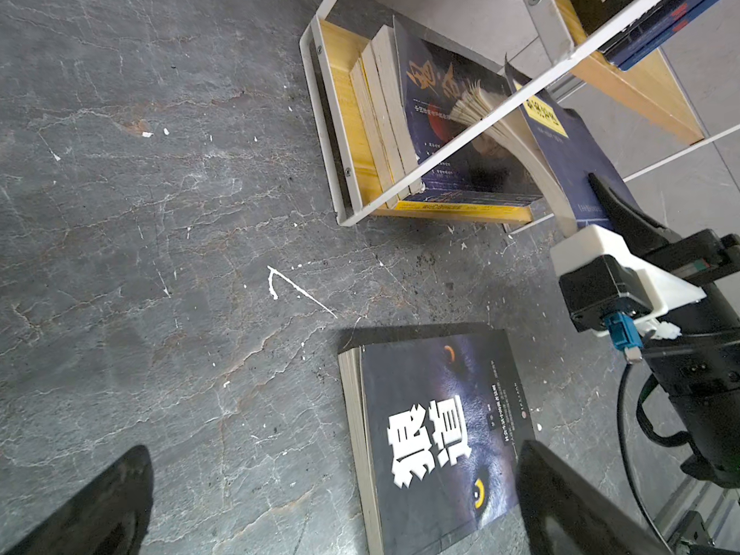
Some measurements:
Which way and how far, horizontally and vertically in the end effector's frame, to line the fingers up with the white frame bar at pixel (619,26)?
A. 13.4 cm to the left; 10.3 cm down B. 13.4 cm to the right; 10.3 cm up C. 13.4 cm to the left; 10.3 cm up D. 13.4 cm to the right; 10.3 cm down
B
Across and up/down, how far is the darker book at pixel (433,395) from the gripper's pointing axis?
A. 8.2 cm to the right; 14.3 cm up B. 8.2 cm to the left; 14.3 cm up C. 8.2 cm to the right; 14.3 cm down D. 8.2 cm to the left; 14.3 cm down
C
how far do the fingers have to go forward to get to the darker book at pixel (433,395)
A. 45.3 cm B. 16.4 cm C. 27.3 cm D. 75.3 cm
B
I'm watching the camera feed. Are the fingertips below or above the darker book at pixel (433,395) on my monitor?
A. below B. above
A
